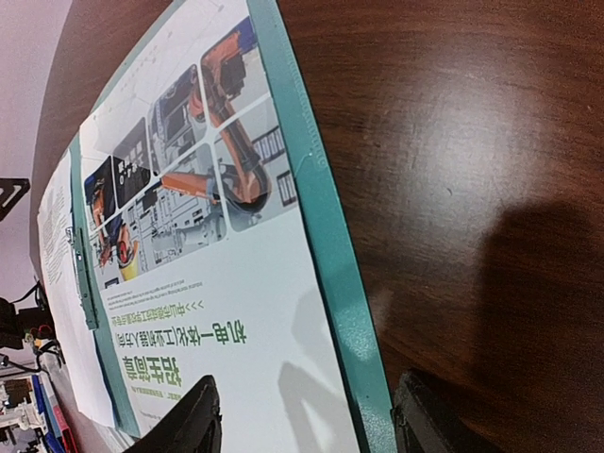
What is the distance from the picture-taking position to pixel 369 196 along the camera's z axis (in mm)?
101

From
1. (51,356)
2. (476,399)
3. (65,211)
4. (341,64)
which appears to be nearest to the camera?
(476,399)

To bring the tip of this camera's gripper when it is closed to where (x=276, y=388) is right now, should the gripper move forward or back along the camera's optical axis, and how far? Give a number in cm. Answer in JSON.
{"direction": "forward", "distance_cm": 3.0}

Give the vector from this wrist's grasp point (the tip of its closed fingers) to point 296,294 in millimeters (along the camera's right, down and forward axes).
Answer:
(-2, -26, 22)

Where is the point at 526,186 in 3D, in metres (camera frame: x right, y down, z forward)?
(0.062, -0.010, 0.073)

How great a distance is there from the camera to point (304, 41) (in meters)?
0.113

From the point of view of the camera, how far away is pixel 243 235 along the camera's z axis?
0.427 feet

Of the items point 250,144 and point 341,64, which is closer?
point 341,64

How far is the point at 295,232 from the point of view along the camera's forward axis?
115mm

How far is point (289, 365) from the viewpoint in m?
0.118

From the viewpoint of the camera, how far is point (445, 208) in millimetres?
87

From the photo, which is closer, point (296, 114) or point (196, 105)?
point (296, 114)

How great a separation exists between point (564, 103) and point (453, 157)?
40mm

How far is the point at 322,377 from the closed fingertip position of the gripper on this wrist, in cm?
1.9

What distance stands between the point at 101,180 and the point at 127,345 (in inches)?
5.10

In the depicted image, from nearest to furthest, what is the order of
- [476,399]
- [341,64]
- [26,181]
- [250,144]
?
[476,399] < [341,64] < [250,144] < [26,181]

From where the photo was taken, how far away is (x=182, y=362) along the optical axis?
16.1 centimetres

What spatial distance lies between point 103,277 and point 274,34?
21.8cm

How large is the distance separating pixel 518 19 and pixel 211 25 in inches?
5.61

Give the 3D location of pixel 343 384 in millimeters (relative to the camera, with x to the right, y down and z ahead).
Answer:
(16, 58, 105)

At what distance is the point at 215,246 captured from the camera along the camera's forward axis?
0.459 ft

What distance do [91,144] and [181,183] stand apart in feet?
0.522

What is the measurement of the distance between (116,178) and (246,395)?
0.554 ft

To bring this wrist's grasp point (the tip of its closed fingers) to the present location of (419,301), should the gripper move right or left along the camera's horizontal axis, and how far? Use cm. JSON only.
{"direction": "right", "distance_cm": 3.5}

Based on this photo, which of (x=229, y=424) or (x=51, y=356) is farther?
(x=51, y=356)

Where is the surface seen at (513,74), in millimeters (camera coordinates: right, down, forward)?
(63, -44, 73)

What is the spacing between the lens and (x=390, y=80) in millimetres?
95
